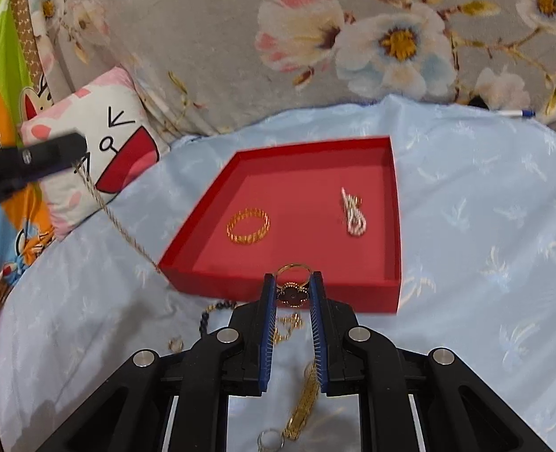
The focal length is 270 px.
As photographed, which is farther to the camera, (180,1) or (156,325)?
(180,1)

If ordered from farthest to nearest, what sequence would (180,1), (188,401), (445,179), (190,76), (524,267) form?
(190,76)
(180,1)
(445,179)
(524,267)
(188,401)

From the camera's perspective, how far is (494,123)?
31.9 centimetres

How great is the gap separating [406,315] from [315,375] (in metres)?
0.093

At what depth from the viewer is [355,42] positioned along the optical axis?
1.265ft

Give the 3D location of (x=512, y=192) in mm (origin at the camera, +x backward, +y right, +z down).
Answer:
(-259, 305, -41)

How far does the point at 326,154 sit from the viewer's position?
15.33 inches

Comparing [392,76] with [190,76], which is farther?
[190,76]

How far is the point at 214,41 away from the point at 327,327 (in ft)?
1.825

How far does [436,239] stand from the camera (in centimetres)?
25.8

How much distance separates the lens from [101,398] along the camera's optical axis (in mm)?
49

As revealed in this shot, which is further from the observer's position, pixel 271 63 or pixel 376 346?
pixel 271 63

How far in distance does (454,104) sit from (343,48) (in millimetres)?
235

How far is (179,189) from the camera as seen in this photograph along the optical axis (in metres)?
0.482

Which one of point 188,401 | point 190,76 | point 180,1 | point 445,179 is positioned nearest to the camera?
point 188,401

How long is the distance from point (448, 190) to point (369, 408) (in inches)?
12.77

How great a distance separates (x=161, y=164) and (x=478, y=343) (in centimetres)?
62.8

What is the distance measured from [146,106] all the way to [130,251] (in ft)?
1.518

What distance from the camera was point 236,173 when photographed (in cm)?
43.1

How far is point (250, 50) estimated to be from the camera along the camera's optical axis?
1.477 ft

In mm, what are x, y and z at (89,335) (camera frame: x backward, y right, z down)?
(-283, -253, 148)

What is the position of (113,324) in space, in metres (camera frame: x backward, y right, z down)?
(-0.289, -0.212, 0.127)

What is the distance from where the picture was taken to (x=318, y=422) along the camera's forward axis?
16.7cm
